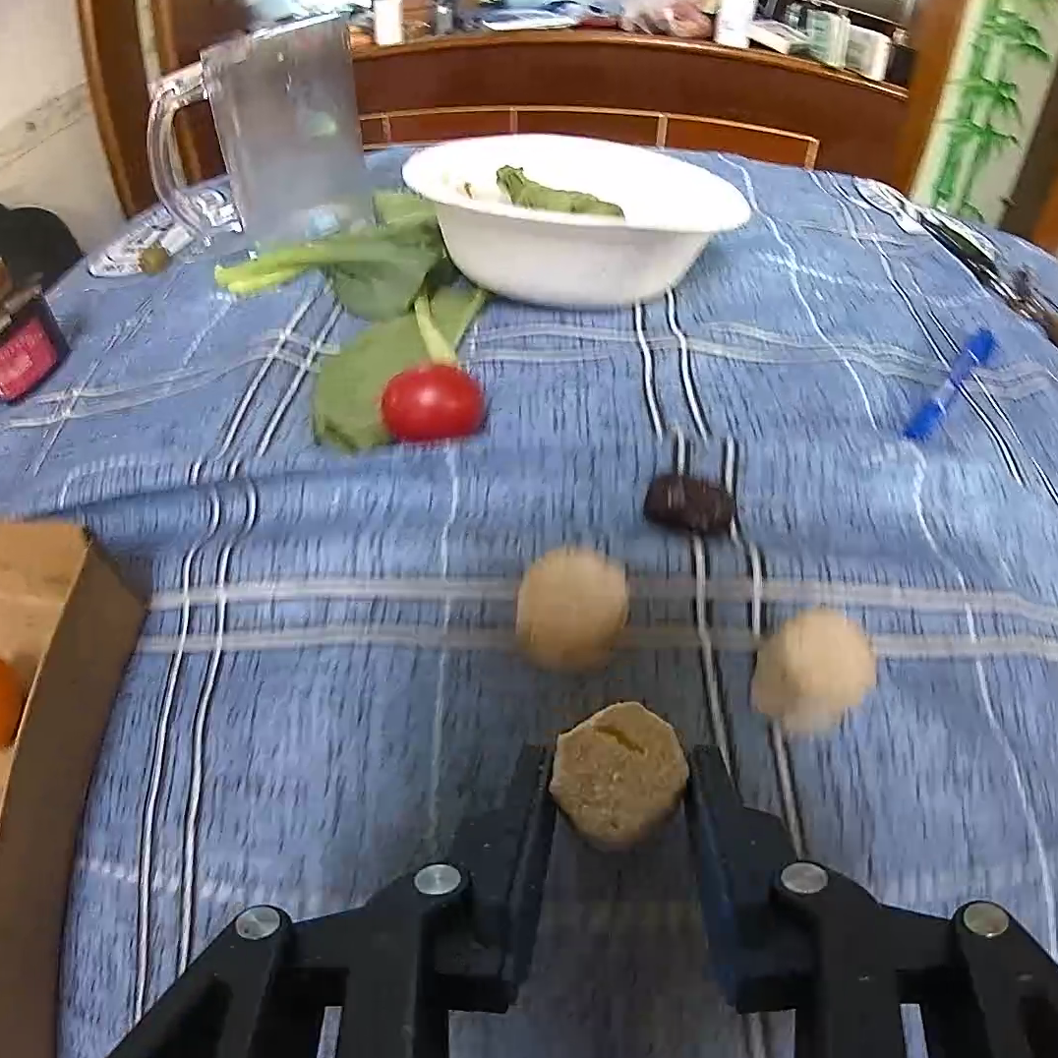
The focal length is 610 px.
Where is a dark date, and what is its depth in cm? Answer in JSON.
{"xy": [690, 503], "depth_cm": 17.0}
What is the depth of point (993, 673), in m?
0.160
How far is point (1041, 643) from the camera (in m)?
0.167
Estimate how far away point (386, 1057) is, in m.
0.046
